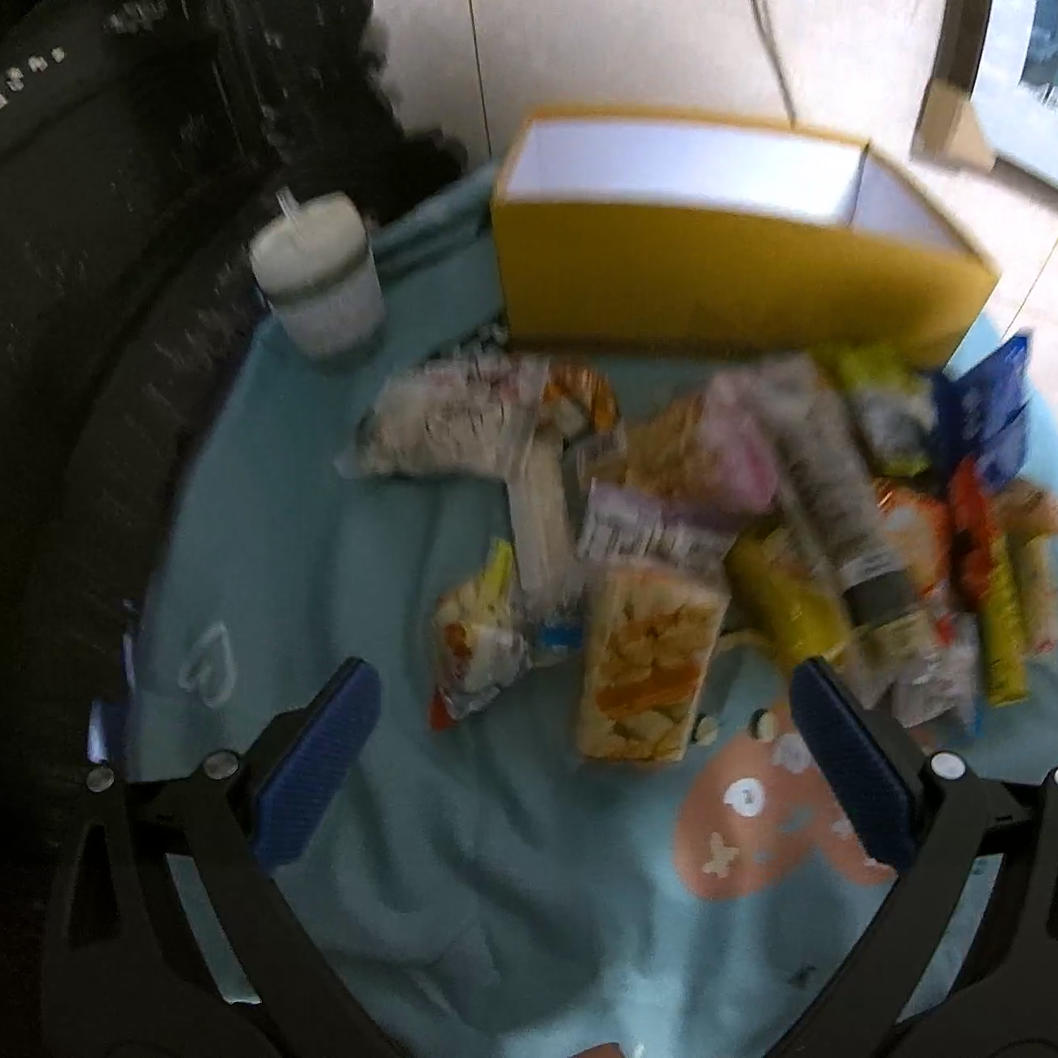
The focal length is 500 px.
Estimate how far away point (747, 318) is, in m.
0.281
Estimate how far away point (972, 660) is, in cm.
20.2
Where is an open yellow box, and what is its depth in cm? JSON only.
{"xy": [714, 269], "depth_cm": 25.0}
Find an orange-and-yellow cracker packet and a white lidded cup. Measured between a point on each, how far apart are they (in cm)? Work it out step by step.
Orange-and-yellow cracker packet: pixel (649, 676), depth ≈ 18.2 cm
White lidded cup: pixel (320, 281), depth ≈ 25.5 cm
Offset across the image ≈ 28.1 cm
Depth offset = 25.5 - 18.2 = 7.3 cm
Total distance = √(offset across the image² + depth offset²) = √(28.1² + 7.3²) = 29.0 cm
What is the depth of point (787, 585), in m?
0.207
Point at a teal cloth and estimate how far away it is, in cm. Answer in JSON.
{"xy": [389, 855], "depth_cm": 17.9}
